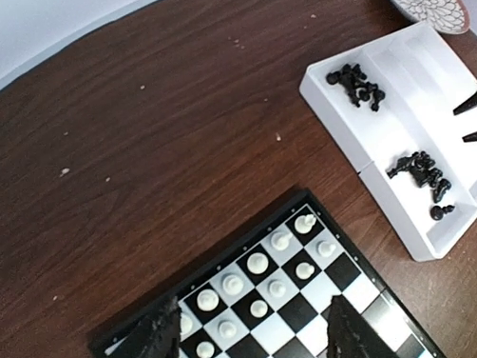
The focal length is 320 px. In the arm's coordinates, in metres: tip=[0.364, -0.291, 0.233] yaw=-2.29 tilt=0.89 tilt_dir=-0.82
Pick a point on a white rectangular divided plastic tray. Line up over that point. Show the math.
White rectangular divided plastic tray: pixel (426, 81)
Where the gripper would land: (227, 299)
Error right in the picture ≈ 0.284 m
Error up in the picture ≈ 0.282 m
Picture right, in the arm's axes = (cos(yaw), sin(yaw)) = (cos(-2.29), sin(-2.29)) = (-0.659, -0.752)
Picture up, in the arm's axes = (-sin(yaw), cos(yaw)) = (0.752, -0.659)
Move = error right · picture right + error up · picture up = 0.284 · (-0.659, -0.752) + 0.282 · (0.752, -0.659) = (0.025, -0.399) m
Target = tip + move = (0.364, -0.291) + (0.025, -0.399) = (0.389, -0.690) m
Distance to move = √(0.025² + (-0.399)²) = 0.400 m
Lined up before moving (within 0.02 m)? 0.400 ≥ 0.02, so no
